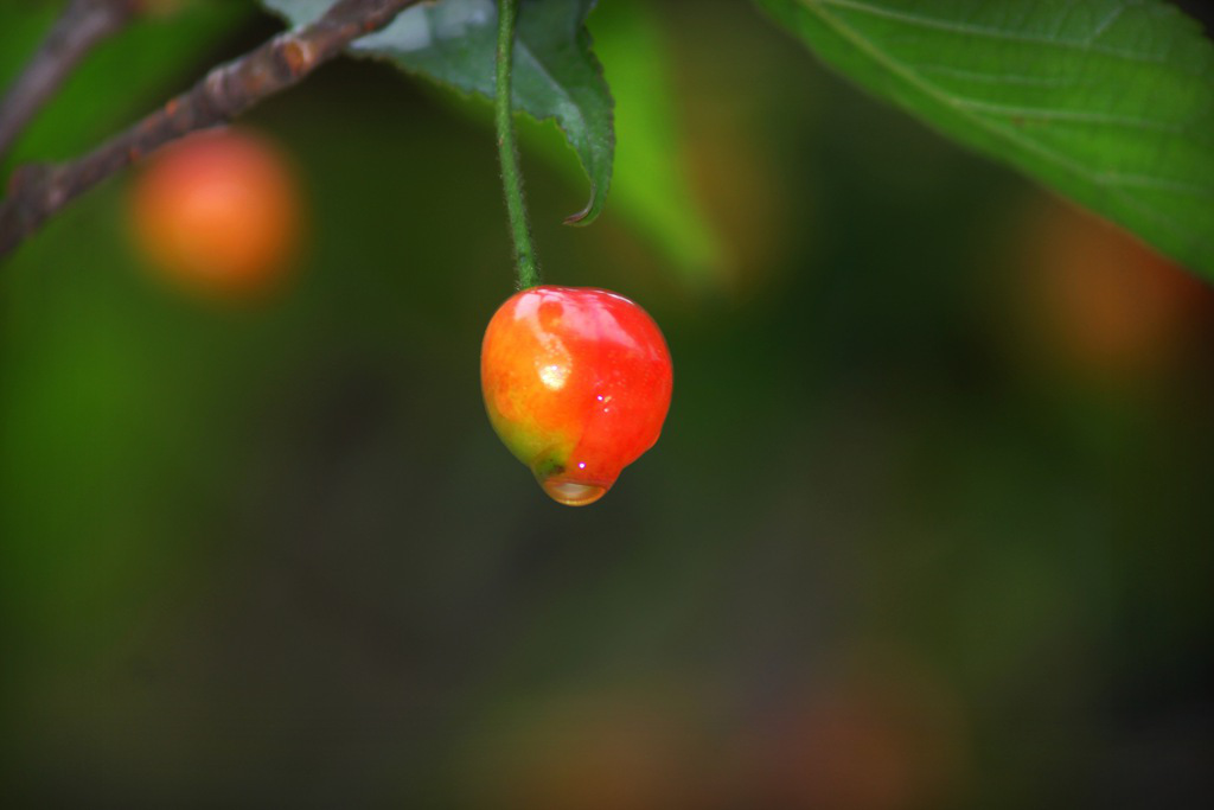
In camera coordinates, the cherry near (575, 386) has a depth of 0.120 metres.
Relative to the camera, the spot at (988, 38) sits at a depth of 0.143 metres.
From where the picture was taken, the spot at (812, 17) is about 0.141 metres away.
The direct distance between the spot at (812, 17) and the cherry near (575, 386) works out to 0.041 metres.
